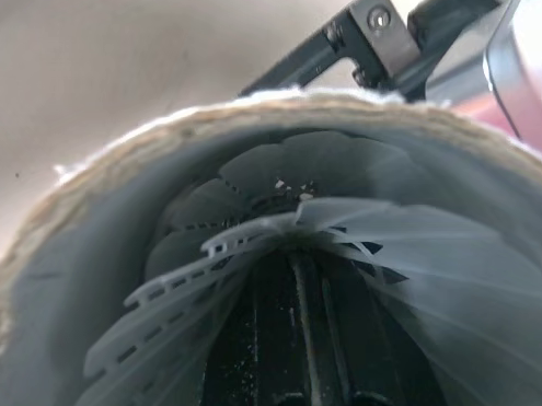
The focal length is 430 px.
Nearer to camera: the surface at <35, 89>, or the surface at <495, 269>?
surface at <495, 269>
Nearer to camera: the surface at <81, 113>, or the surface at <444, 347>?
surface at <444, 347>
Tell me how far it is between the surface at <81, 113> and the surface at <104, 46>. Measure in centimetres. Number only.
3.2
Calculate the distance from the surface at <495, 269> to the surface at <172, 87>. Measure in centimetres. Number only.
16.3
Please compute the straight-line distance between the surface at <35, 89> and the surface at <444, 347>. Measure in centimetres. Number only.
17.7
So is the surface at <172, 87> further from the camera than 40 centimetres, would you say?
No.
